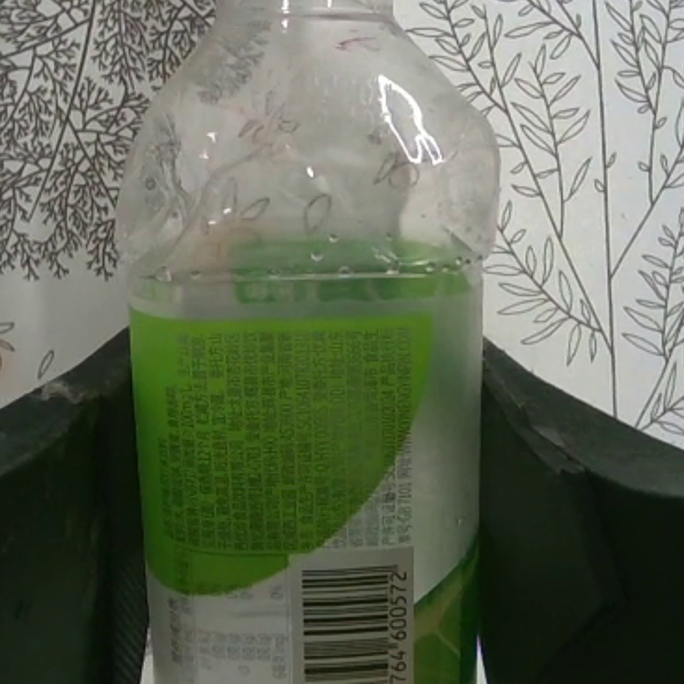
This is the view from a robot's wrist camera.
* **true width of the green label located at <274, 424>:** 0.04 m
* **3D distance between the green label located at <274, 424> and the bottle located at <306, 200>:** 0.03 m
